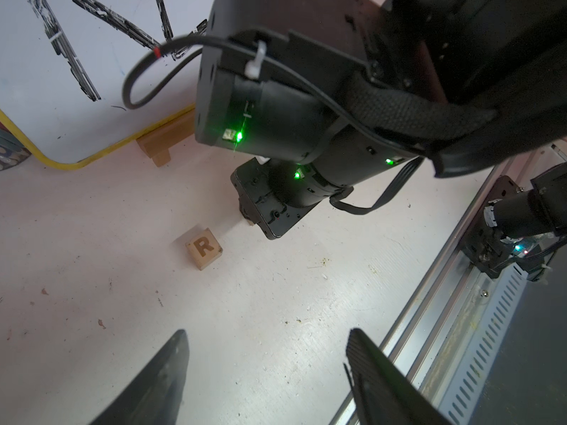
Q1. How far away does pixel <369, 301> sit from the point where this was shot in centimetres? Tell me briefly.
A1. 32.0 cm, roughly.

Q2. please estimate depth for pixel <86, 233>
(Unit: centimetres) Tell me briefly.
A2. About 24.6 cm from the camera.

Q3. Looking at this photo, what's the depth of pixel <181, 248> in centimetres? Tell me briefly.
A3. About 27.0 cm.

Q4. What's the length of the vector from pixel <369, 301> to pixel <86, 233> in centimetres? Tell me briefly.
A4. Roughly 34.5 cm.

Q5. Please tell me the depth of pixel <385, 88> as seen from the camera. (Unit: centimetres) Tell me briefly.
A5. Depth: 9.6 cm.

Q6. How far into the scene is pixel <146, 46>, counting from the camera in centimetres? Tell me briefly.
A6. Somewhere near 21.1 cm.

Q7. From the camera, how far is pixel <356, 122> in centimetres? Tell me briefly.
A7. About 10.3 cm.

